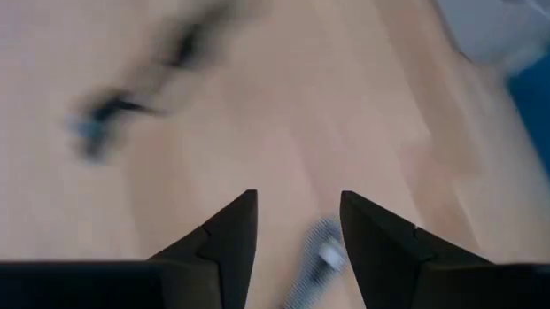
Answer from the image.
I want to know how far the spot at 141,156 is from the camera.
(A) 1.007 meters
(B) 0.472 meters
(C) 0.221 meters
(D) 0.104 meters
C

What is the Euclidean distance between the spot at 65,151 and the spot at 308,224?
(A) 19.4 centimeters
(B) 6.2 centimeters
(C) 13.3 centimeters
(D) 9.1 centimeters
A

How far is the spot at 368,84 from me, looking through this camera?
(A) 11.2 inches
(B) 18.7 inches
A

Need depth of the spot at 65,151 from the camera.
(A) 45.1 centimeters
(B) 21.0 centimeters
B

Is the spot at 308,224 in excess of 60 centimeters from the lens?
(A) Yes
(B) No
B

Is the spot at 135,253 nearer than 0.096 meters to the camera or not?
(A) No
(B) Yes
A

